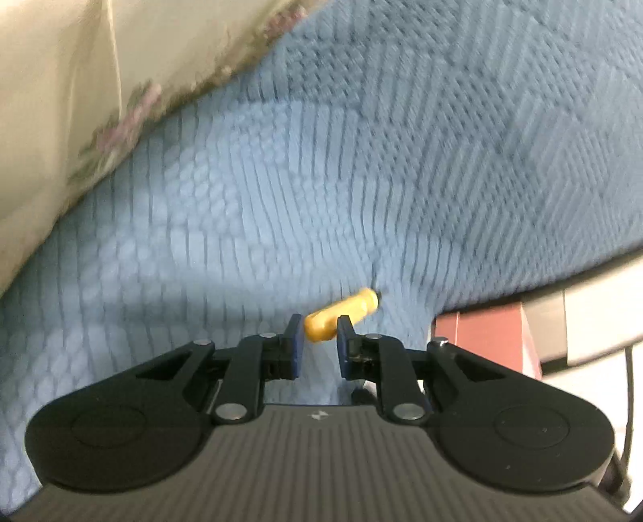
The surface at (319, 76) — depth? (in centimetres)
22.3 cm
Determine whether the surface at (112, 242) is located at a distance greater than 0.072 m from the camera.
yes
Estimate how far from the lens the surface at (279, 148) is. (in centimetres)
25.6 cm
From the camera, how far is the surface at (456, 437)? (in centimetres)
4.8 cm
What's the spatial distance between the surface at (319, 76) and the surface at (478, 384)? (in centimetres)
24.7 cm
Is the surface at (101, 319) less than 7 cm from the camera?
no
